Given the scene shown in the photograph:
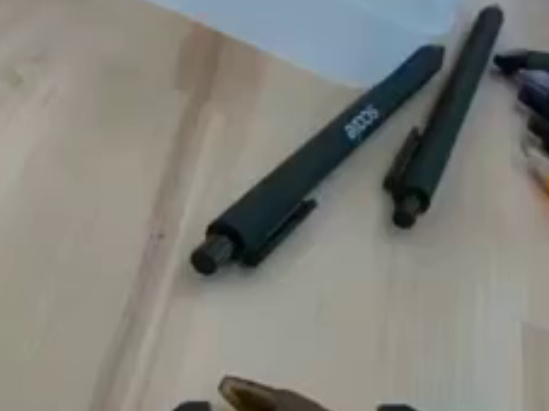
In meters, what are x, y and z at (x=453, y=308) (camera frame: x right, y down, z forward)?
(0.044, 0.026, 0.197)

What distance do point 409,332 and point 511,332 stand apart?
35mm

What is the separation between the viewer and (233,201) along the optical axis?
7.17 inches

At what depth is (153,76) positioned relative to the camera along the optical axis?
0.195 metres

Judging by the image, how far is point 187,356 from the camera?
14.9cm

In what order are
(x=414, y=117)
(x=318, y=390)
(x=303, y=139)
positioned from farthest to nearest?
(x=414, y=117)
(x=303, y=139)
(x=318, y=390)

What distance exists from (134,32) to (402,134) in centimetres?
8.2

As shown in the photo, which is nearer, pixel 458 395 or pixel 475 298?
pixel 458 395

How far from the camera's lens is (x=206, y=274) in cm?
16.4

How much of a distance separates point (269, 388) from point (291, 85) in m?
0.099

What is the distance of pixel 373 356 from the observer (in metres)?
0.174

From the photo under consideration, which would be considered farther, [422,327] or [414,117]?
[414,117]

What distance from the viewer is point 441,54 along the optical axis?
0.856 feet

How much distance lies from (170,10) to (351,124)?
57 mm

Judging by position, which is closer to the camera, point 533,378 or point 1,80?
point 1,80

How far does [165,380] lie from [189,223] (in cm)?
4.0

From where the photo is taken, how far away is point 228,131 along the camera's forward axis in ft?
0.643

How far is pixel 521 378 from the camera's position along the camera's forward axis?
0.194 metres

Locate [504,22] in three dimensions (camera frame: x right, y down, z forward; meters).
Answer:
(0.087, -0.068, 0.313)

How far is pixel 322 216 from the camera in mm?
194

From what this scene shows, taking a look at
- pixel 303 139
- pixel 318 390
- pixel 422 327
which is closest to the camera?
pixel 318 390

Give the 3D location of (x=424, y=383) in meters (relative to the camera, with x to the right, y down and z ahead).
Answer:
(0.034, 0.040, 0.177)
